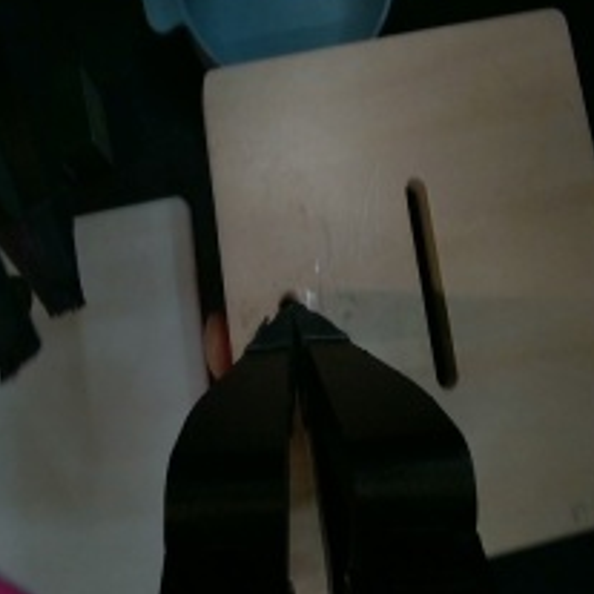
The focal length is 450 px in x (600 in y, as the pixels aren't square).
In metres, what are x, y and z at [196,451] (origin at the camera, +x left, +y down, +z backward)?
(0.017, 0.019, -0.075)

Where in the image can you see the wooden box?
[506,285]

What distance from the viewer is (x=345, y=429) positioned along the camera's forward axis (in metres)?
0.081

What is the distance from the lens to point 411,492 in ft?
0.240

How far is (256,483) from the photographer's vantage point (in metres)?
0.072

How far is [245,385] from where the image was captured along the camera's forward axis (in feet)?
0.303

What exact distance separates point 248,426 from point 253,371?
0.059 ft

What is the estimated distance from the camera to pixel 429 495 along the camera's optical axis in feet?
0.241

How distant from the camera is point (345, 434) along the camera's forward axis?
0.262 feet

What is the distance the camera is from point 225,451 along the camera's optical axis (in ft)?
0.246

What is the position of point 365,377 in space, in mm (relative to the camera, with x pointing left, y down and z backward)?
(-14, 12, -95)

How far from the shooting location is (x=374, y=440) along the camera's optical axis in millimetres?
77
